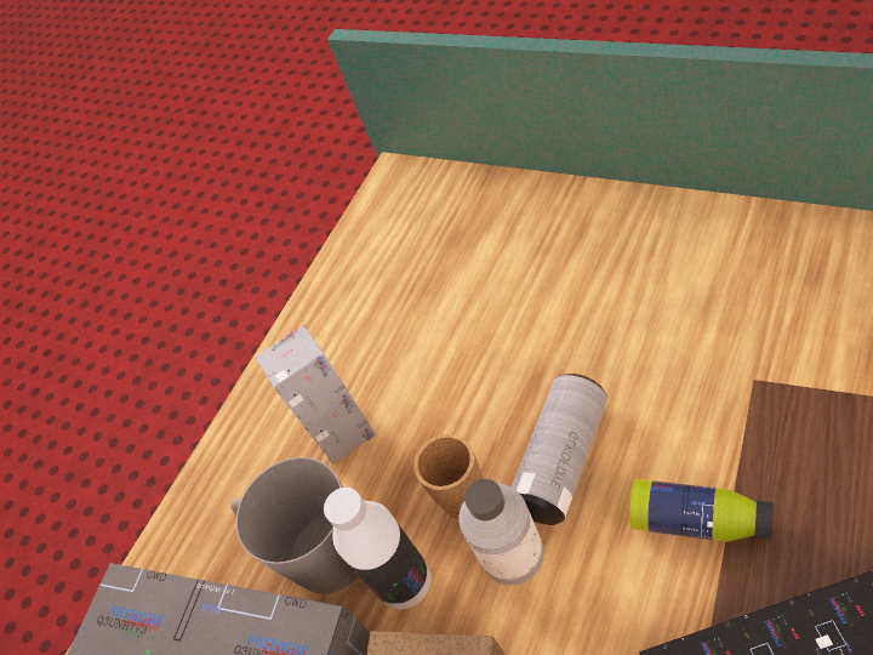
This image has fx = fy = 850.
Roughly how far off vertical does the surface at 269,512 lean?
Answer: ~5 deg.
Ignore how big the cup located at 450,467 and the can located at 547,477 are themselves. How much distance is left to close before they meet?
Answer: ~2.7 cm.
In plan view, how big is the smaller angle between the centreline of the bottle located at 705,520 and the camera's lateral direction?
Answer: ~15 deg.
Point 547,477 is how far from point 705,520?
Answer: ~13.3 cm.
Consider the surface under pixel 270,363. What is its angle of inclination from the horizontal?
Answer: ~0 deg.
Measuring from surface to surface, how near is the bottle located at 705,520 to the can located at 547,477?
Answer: ~4.9 cm.
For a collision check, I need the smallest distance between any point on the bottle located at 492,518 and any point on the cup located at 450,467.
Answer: ~1.8 cm.
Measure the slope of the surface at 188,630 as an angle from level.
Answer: ~0 deg.
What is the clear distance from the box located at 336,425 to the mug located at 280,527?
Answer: ~4.5 cm.
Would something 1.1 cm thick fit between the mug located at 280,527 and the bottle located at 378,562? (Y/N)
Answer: N.
